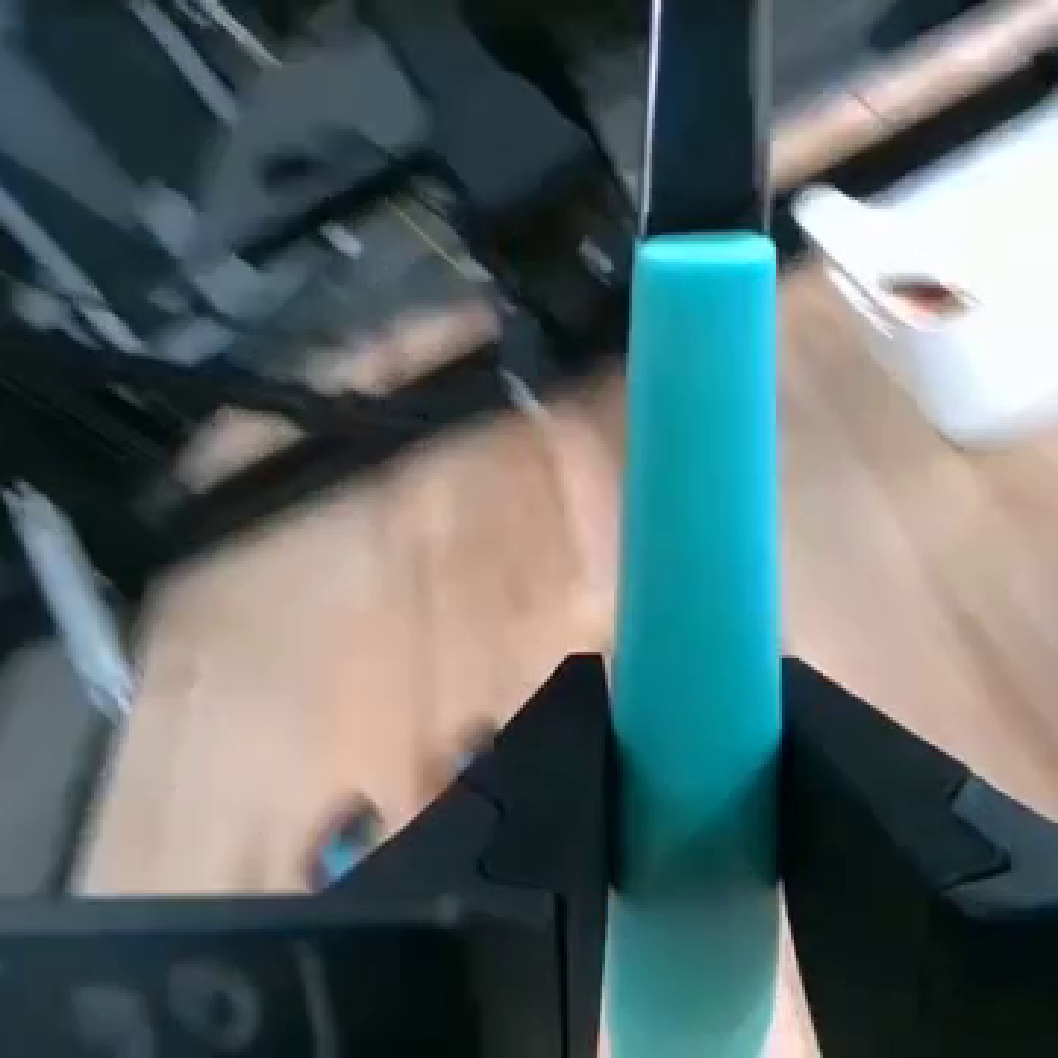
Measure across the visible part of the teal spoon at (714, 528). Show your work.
Real size ≈ 1.3 cm
Endpoints: (623, 528), (776, 529)
Apparent size = √((776 − 623)² + (529 − 528)²) = 153 px
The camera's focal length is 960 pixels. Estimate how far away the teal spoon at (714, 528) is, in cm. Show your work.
Depth = focal length × real size ÷ apparent size = 960 × 1.3 ÷ 153 = 8.2 cm
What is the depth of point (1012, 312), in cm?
38.6
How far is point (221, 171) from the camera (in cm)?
108.4
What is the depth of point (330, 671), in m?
0.535
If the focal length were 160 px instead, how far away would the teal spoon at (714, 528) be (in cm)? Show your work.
Depth = focal length × real size ÷ apparent size = 160 × 1.3 ÷ 153 = 1.4 cm
